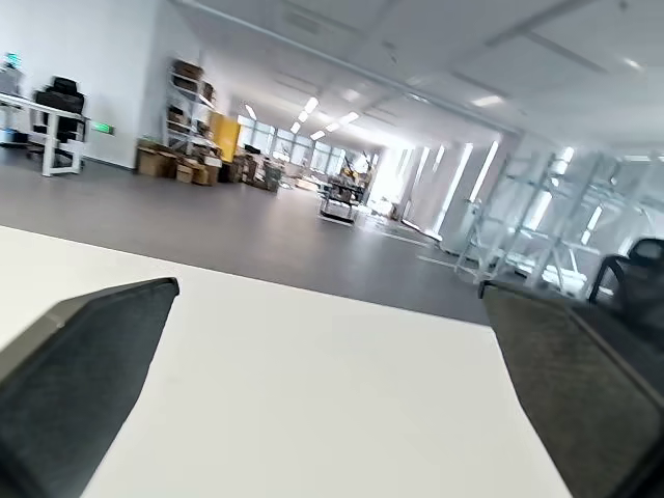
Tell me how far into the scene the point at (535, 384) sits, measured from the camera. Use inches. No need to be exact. 3 inches
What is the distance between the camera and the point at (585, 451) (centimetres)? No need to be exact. 6 centimetres
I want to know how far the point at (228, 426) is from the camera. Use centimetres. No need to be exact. 20 centimetres
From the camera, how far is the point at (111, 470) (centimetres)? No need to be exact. 15 centimetres
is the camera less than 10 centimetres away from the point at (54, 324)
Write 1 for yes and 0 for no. 1
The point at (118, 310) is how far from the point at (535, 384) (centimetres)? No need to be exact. 10 centimetres
